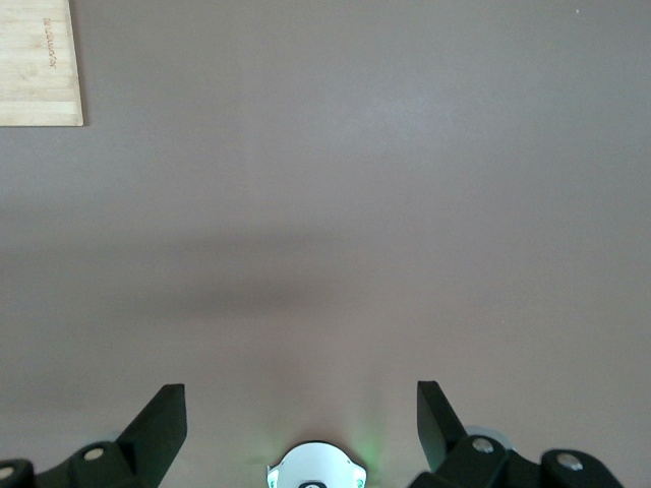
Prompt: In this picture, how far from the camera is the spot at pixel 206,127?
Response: Depth: 24.7 inches.

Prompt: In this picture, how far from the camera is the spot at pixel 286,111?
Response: Depth: 24.5 inches.

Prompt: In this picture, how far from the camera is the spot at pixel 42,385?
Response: Depth: 28.6 inches.

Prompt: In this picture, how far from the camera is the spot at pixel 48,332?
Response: Depth: 27.7 inches.

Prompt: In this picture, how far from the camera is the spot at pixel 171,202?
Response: Depth: 25.7 inches.

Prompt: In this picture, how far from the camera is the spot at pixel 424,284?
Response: Depth: 26.6 inches.

